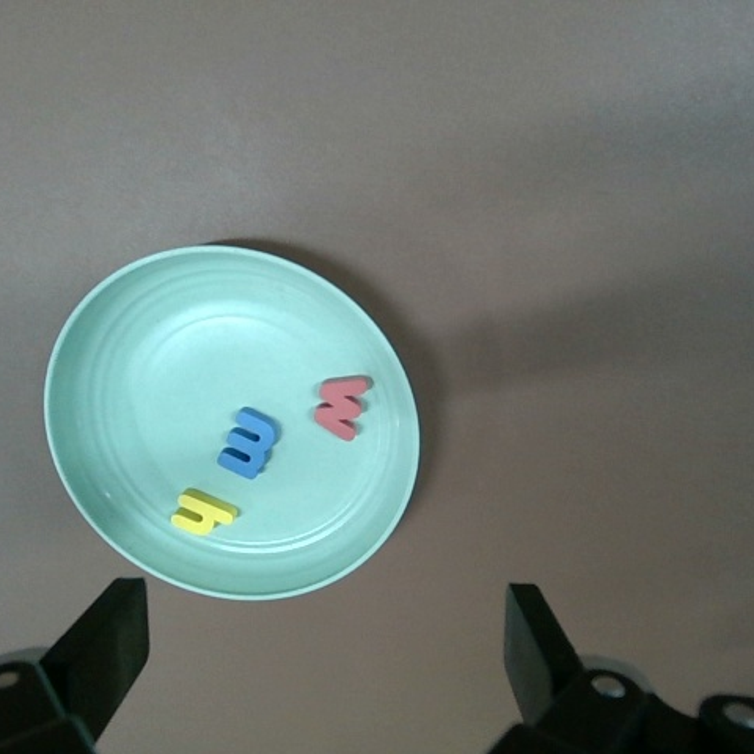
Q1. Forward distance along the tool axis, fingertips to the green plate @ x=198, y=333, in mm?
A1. 167 millimetres

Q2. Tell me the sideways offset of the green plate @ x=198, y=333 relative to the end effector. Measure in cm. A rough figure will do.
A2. 8 centimetres left

